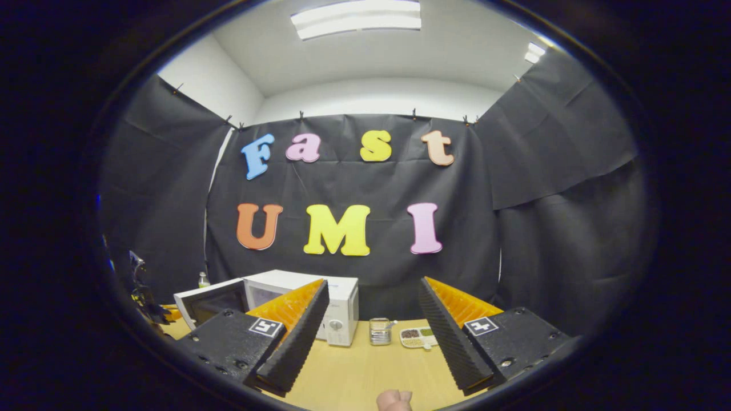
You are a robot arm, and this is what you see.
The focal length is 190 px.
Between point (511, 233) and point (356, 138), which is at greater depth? point (356, 138)
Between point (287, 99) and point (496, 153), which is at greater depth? point (287, 99)
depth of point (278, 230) approximately 36.9 inches
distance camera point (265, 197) approximately 38.7 inches
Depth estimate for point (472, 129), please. approximately 41.3 inches
